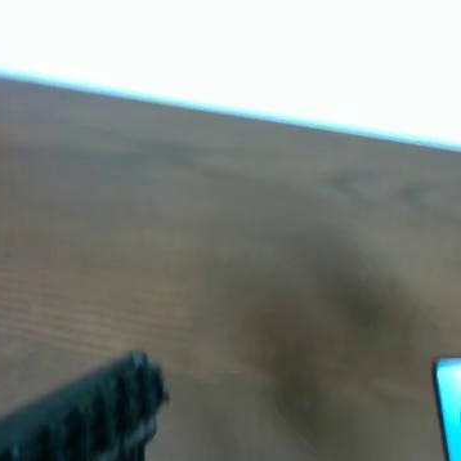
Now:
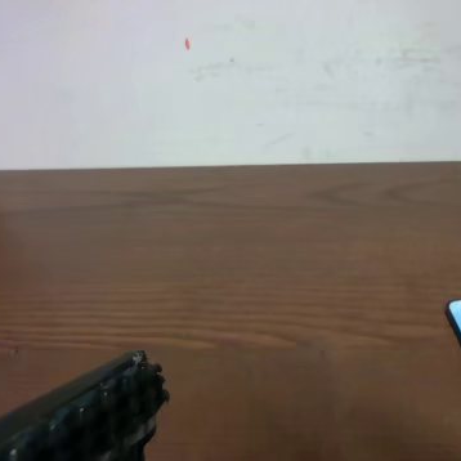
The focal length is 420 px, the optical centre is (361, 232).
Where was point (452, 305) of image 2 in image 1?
[440, 366]
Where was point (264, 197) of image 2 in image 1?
[277, 170]
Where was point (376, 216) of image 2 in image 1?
[388, 223]
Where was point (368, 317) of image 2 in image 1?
[361, 360]
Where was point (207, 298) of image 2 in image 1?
[214, 308]
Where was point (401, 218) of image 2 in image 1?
[412, 229]
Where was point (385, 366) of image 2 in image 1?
[368, 422]
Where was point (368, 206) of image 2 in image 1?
[383, 205]
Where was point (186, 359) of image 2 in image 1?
[192, 383]
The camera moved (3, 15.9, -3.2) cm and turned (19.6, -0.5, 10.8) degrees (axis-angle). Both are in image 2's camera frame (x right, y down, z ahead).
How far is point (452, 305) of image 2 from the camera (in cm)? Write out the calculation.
In image 1: (440, 366)
Lens distortion: small
Without the rotation = (440, 366) rotated by (-19.6, 0.5, -10.8) degrees = (503, 528)
Parallax in y = 528 − 305 = 223 px
Pixels from centre = 528 − 232 = 296 px
Depth = (focal length × move down − pixels from centre × move ahead) / parallax = (420 × 15.9 − 296 × (-3.2)) / 223 = (6678 − (-947.2)) / 223 = 7625.2 / 223 = 34.2 cm
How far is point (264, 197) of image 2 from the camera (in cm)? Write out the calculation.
In image 1: (277, 170)
Lens distortion: small
Without the rotation = (277, 170) rotated by (-19.6, 0.5, -10.8) degrees = (283, 331)
Parallax in y = 331 − 197 = 134 px
Pixels from centre = 331 − 232 = 99 px
Depth = (focal length × move down − pixels from centre × move ahead) / parallax = (420 × 15.9 − 99 × (-3.2)) / 134 = (6678 − (-316.8)) / 134 = 6994.8 / 134 = 52.2 cm
